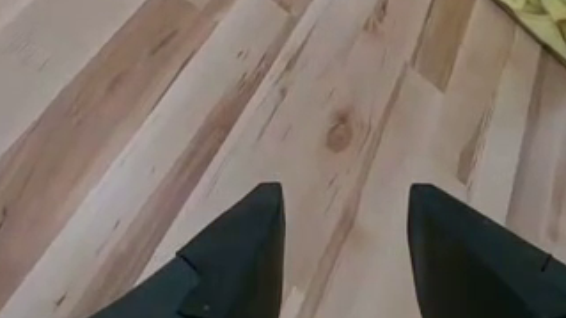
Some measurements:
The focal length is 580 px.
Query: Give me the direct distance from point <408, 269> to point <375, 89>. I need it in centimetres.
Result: 13.2
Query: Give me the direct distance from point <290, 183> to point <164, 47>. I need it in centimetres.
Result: 11.4
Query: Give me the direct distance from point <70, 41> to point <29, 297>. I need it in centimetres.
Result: 13.7
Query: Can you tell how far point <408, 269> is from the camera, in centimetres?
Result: 38.6
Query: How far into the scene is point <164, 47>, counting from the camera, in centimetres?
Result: 34.8
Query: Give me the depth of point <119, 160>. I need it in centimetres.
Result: 31.2
